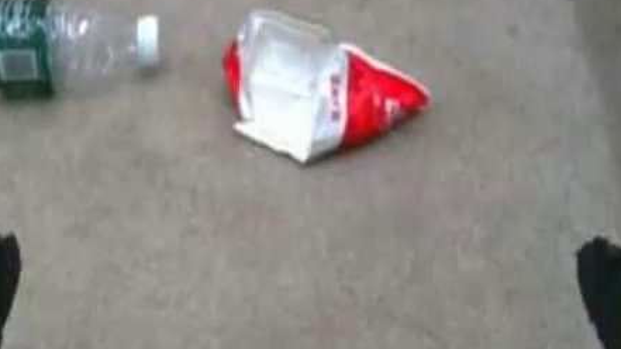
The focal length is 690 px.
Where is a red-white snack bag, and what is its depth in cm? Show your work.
Location: (314, 85)
Endpoints: (227, 48), (378, 136)
Apparent size = √((378 - 227)² + (136 - 48)²) = 175 px
Actual size ≈ 13.4 cm
Distance = focal length × actual size / apparent size = 690 × 13.4 / 175 = 52.8 cm
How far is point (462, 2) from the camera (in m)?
0.66
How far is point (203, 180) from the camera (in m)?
0.52
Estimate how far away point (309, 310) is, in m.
0.44
